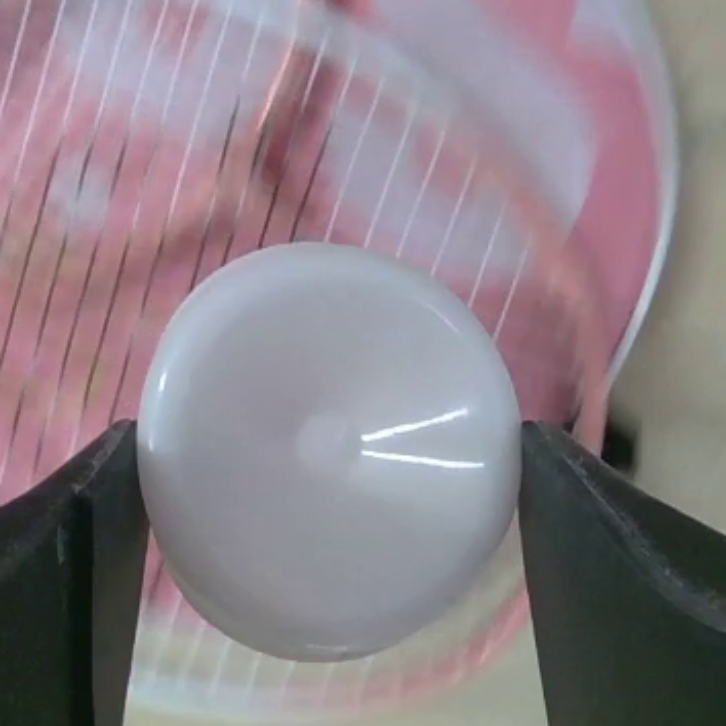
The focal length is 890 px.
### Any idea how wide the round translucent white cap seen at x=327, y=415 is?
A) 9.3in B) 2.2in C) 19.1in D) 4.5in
B

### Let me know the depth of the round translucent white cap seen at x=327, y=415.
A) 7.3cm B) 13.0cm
B

